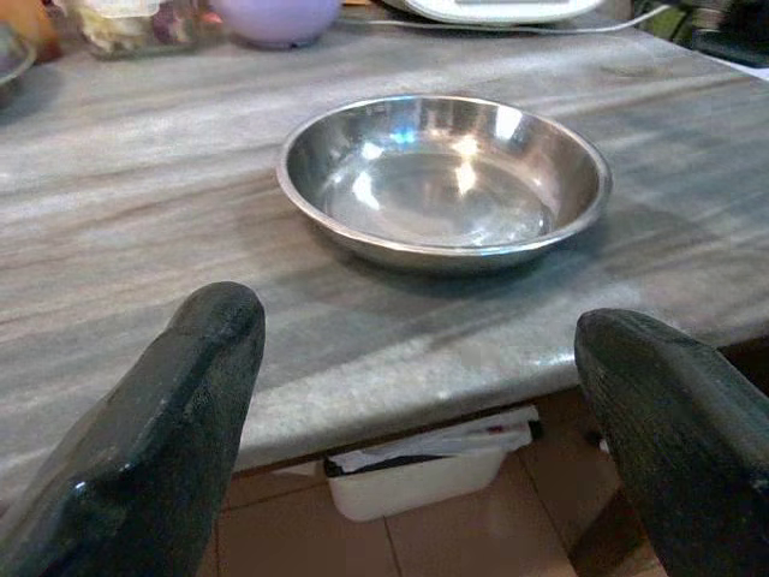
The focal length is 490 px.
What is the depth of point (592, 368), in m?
0.096
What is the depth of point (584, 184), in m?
0.242
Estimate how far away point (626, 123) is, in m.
0.325
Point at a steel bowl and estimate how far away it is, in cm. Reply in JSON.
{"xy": [423, 183], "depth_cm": 25.7}
